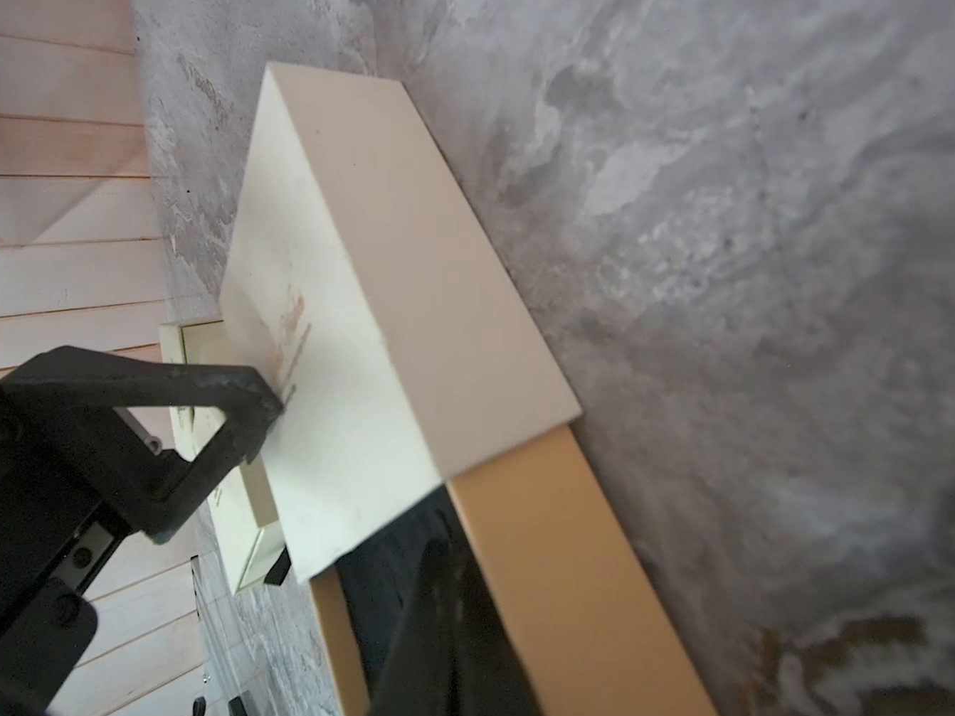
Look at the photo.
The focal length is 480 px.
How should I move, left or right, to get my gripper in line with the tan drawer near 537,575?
right
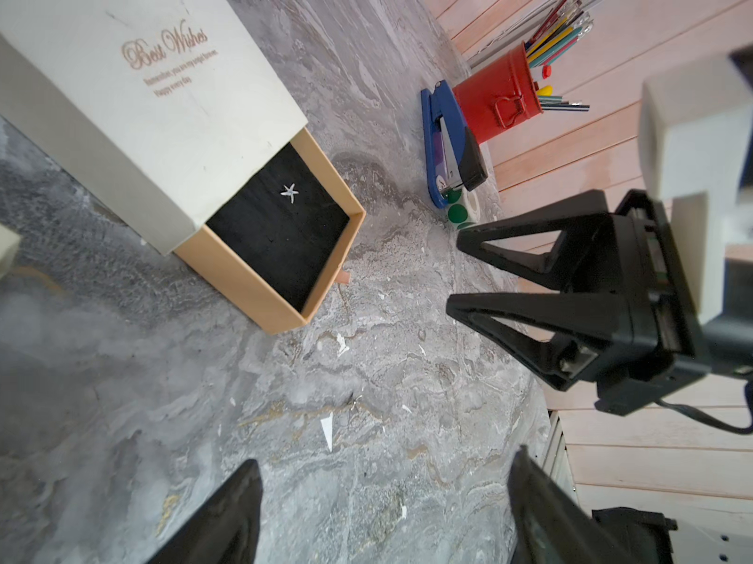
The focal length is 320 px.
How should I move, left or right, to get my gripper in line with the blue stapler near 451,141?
right
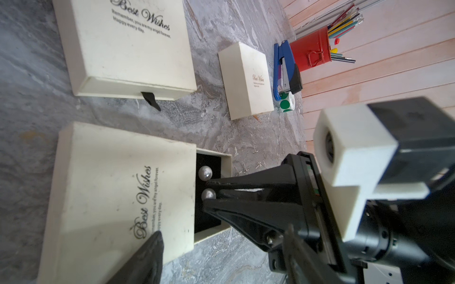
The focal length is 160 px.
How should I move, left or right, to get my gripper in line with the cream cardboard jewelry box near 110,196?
left
